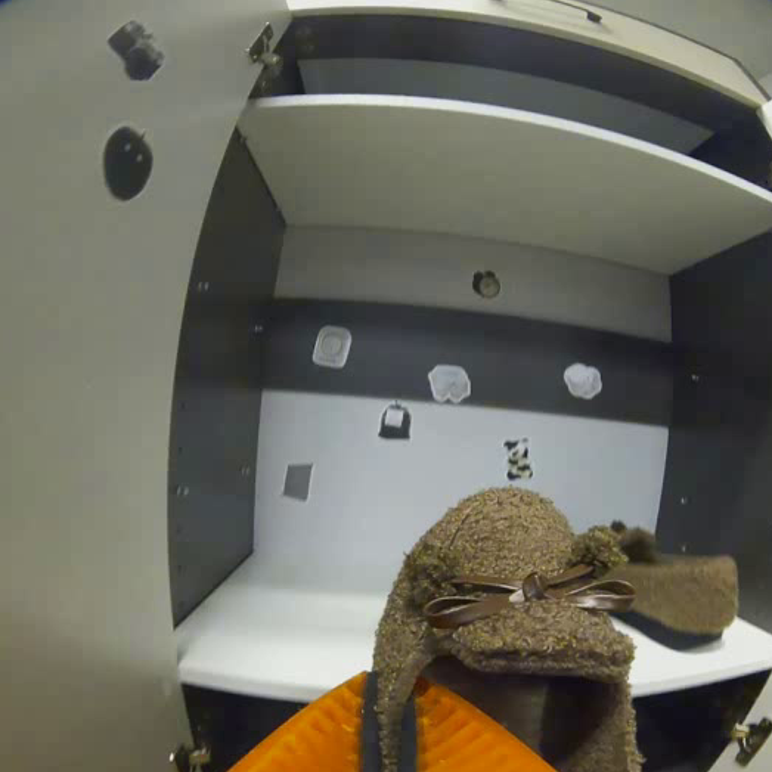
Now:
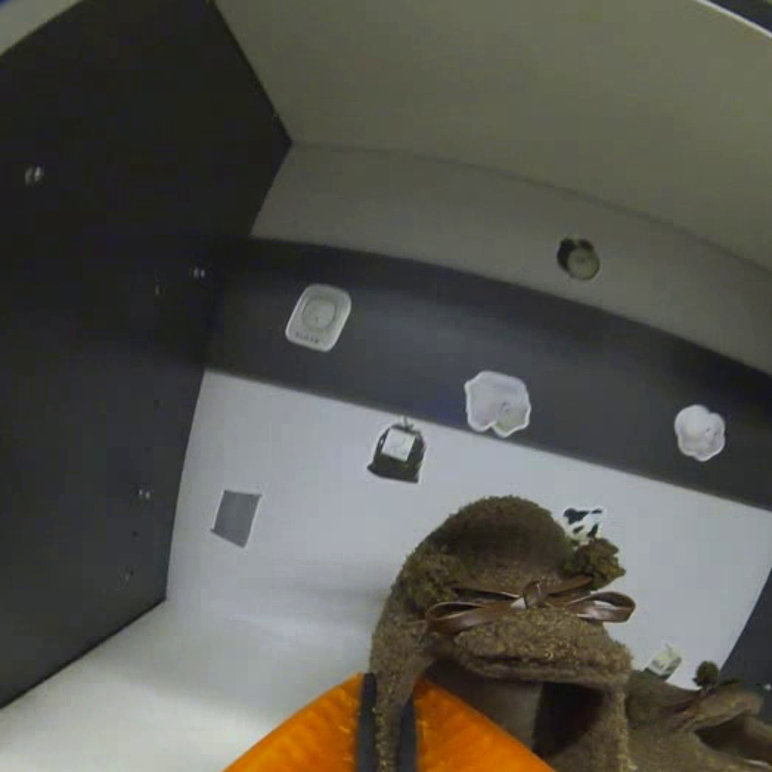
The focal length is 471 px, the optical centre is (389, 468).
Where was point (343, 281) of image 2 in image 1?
[342, 321]
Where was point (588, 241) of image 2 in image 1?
[491, 271]
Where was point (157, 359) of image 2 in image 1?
[231, 389]
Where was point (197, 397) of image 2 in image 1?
[259, 409]
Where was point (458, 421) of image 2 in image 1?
[428, 397]
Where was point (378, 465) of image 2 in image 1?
[384, 432]
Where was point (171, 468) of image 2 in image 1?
[251, 455]
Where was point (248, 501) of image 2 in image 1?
[305, 469]
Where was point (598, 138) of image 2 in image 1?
[488, 206]
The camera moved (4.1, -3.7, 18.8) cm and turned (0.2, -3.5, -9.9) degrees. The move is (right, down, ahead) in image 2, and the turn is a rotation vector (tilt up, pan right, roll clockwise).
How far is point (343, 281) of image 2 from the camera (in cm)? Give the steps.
Match in image 1: (342, 321)
Lens distortion: too large to triangulate
Estimated depth: about 29.6 cm
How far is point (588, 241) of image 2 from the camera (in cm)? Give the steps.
Match in image 1: (491, 271)
Lens distortion: too large to triangulate
Estimated depth: about 27.6 cm
